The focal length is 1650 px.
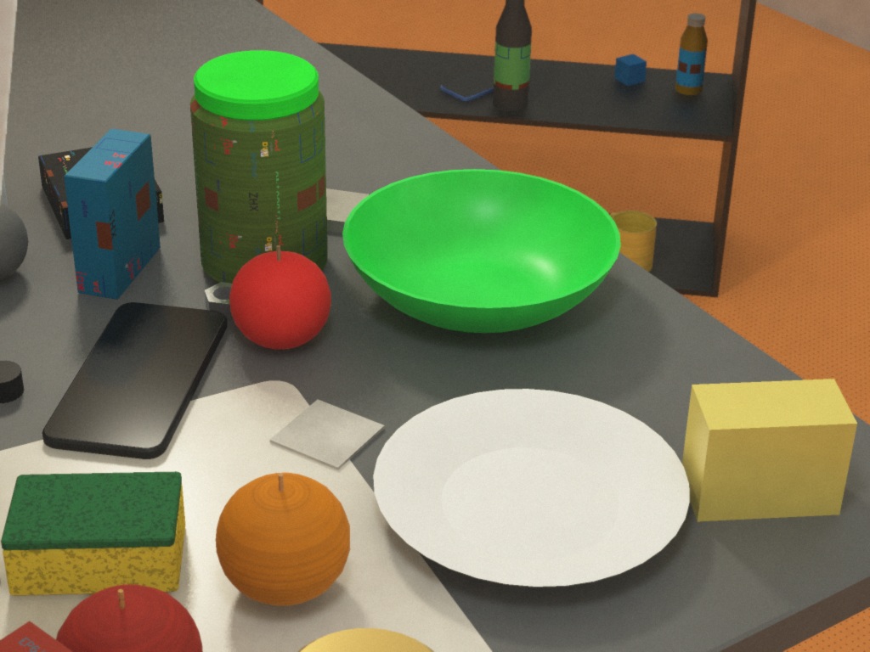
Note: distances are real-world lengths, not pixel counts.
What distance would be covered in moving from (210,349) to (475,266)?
0.681 ft

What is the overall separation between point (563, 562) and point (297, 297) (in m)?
0.260

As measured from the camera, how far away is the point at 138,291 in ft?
3.717

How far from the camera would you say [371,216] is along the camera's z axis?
114.9 cm

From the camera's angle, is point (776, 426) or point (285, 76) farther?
point (285, 76)

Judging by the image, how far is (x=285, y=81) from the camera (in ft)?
3.532

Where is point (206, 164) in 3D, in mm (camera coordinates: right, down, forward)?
(-151, -107, 1088)

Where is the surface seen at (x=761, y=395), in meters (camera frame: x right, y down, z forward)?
(0.184, 0.039, 0.929)

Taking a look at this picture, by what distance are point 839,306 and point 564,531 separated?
2.058m

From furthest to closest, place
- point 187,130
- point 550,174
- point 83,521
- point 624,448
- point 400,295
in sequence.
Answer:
point 550,174 → point 187,130 → point 400,295 → point 624,448 → point 83,521

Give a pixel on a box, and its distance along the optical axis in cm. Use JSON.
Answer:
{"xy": [113, 213], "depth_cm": 109.3}

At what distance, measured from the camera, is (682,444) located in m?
0.997

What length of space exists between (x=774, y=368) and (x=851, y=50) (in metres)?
2.914

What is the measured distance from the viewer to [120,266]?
111.7cm

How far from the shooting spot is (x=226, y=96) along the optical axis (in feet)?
3.467

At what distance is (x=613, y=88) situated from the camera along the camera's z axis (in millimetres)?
2868

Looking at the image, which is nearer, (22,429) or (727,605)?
(727,605)

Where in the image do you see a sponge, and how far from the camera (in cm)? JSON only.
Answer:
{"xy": [93, 532], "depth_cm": 86.0}

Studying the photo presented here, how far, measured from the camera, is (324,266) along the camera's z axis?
1154mm
